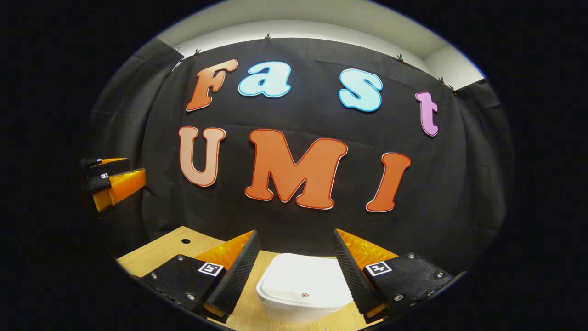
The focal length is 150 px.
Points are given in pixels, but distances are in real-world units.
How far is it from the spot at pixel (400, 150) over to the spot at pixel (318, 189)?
Estimated: 362 millimetres.

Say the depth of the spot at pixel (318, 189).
Somewhere near 506 millimetres.

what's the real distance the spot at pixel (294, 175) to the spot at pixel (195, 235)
Looks like 690 millimetres.

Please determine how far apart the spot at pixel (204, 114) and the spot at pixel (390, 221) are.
About 927 millimetres, straight-line.

